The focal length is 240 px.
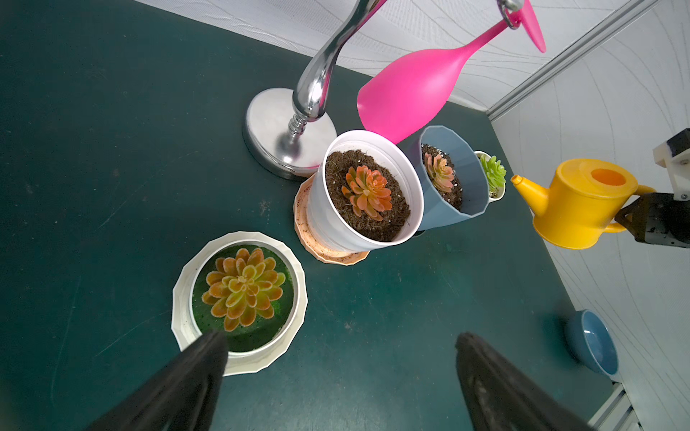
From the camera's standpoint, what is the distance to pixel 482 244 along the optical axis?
1.681ft

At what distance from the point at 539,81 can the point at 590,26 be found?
0.129 m

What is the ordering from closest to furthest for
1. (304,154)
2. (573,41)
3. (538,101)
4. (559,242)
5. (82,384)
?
(82,384), (304,154), (559,242), (573,41), (538,101)

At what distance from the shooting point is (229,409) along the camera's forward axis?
23.3 centimetres

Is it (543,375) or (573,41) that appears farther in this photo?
(573,41)

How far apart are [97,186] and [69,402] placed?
0.587 feet

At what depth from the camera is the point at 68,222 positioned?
0.752 feet

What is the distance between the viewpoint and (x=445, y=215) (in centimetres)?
31.8

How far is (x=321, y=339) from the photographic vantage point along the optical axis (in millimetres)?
295

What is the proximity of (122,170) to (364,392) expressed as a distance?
368 mm

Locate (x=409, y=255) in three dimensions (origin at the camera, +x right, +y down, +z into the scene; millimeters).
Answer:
(114, 75, 408)

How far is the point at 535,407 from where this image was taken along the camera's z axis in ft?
0.206

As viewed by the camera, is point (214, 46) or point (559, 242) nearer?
point (214, 46)

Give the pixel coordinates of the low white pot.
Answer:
[299, 295]

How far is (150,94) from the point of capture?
0.308 meters

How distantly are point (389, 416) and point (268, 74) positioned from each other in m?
0.504

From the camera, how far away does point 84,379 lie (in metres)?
0.200

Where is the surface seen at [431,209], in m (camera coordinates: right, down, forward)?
(0.117, 0.002, 0.314)
